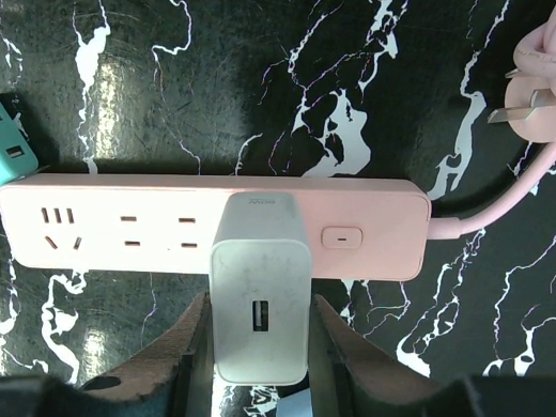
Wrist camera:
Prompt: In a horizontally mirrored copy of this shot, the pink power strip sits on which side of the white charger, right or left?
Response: Right

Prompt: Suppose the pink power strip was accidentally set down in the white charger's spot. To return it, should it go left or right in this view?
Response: Left

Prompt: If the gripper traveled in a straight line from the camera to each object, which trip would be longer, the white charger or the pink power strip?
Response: The pink power strip

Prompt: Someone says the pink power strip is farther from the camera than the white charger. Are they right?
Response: Yes

